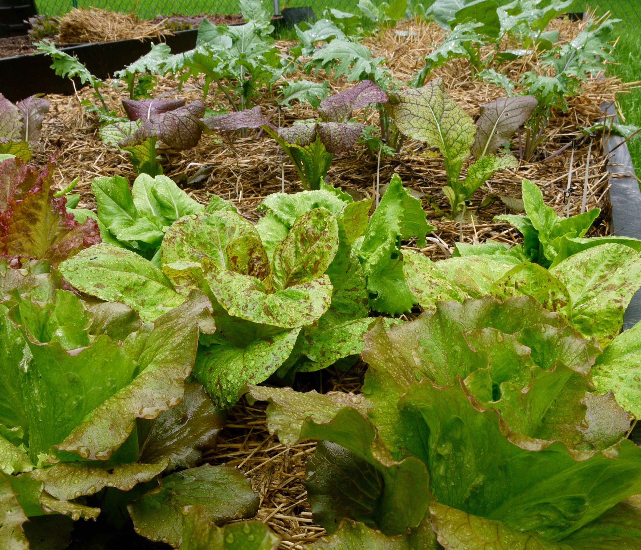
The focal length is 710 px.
Which is closest to the camera between the green lettuce leaf at column 354, row 438 and the lettuce plant at column 270, row 279?

The green lettuce leaf

Figure out the length of the lettuce plant at column 270, row 279.

Approx. 32.1 cm

